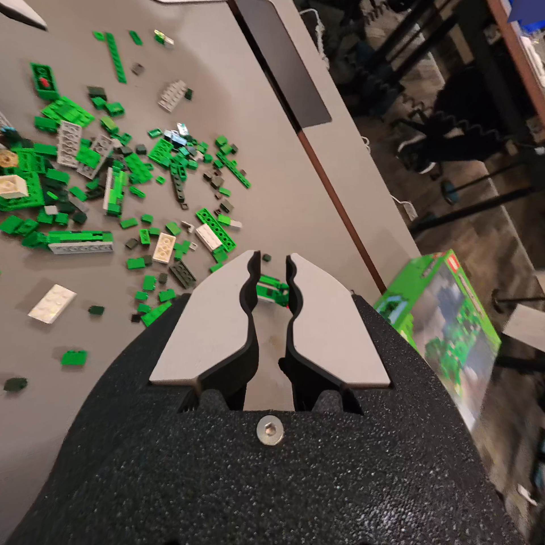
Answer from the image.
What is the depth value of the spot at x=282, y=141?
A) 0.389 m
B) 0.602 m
A
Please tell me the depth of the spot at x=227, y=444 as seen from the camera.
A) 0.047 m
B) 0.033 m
A
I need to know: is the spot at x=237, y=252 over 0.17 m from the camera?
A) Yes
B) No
A
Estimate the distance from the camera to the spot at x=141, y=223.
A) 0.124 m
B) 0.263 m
B
